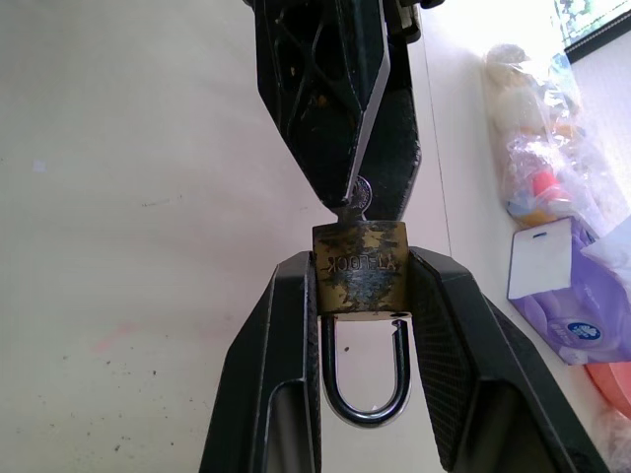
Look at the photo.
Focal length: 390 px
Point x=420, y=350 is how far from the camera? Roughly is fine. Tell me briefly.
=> Looks like 86 mm.
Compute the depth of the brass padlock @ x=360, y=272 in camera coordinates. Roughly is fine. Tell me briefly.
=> Looks like 92 mm.
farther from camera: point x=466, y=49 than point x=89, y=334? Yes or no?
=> Yes
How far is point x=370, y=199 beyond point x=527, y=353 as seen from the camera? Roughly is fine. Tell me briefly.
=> Close to 47 mm.
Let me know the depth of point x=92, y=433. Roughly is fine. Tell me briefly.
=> Looks like 144 mm.
